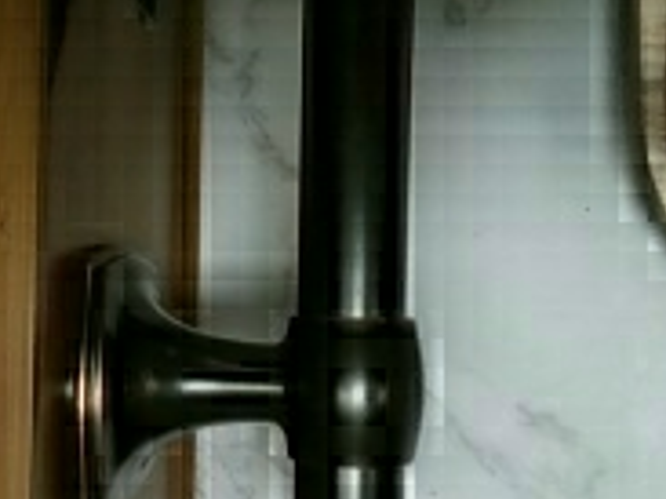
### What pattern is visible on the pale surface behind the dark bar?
The pale surface has faint grey, marble-like veining.

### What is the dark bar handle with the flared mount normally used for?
It is normally gripped by hand to pull something open or push it closed.

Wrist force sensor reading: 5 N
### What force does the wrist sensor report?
It reports 5 N.

### Measure how far the point at (507, 376) and the point at (70, 169) are from each other. Answer in centimetres.
14.3 cm

### the depth at the bar handle located at (354, 180), in centimetres?
21.5 cm

### How far does the camera sit from the point at (271, 274), in centimetres?
30.1 cm

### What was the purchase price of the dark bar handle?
The photo cannot show its price.

